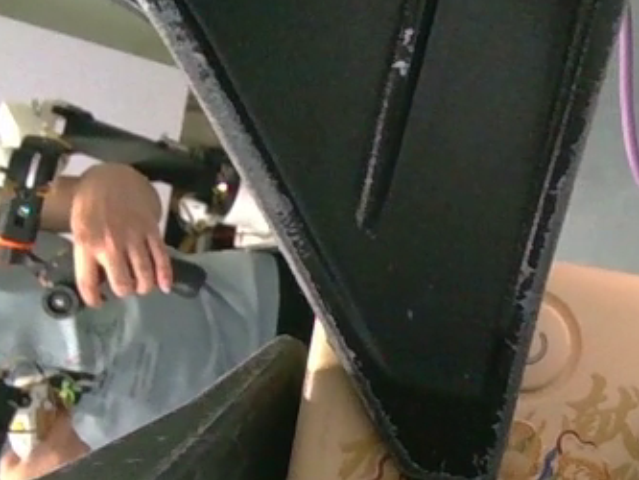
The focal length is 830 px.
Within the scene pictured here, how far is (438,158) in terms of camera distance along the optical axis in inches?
3.85

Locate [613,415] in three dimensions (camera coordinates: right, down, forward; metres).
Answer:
(0.039, 0.023, 0.104)

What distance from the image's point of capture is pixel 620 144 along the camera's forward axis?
581mm

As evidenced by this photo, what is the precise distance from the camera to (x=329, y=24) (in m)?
0.098

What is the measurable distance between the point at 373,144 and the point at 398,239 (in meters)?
0.012

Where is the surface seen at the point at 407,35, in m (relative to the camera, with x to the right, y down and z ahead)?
(0.010, -0.023, 0.095)

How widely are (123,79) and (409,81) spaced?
2015 millimetres

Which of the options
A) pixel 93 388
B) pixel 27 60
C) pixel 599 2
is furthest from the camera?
pixel 27 60

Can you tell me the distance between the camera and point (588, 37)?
0.303ft

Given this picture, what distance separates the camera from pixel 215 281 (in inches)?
45.20

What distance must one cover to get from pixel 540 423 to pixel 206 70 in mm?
61

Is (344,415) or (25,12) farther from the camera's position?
(25,12)

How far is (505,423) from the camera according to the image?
0.321 ft

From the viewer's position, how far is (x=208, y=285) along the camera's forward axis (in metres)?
1.141

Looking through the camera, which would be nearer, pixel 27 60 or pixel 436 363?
pixel 436 363

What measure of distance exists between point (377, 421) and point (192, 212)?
1049 mm

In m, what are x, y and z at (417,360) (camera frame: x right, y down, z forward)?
(0.012, 0.015, 0.100)

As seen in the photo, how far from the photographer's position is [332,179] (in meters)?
0.101

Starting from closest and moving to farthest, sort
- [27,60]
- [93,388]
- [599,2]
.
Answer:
[599,2], [93,388], [27,60]

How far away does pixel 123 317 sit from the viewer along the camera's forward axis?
109.3cm

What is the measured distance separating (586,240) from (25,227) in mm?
656

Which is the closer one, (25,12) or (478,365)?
(478,365)
